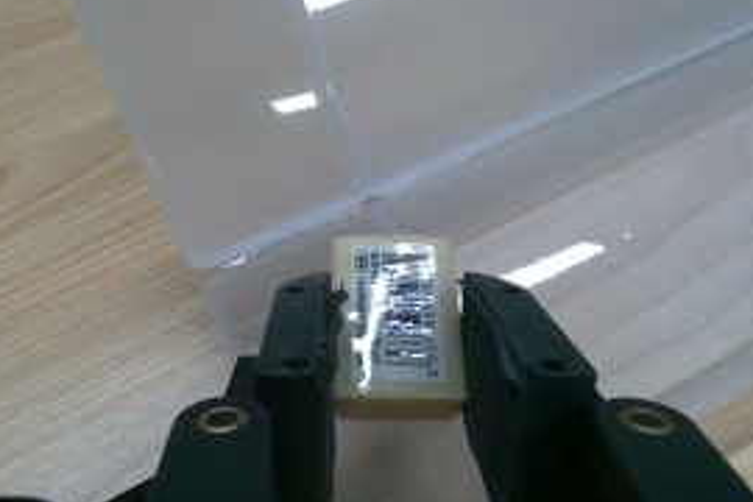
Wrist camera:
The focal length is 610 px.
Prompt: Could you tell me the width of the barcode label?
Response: Around 0.016m, I'd say.

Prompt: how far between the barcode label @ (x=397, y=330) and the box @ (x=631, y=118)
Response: My estimate is 0.111m.

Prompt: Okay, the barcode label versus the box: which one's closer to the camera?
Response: It's the barcode label.

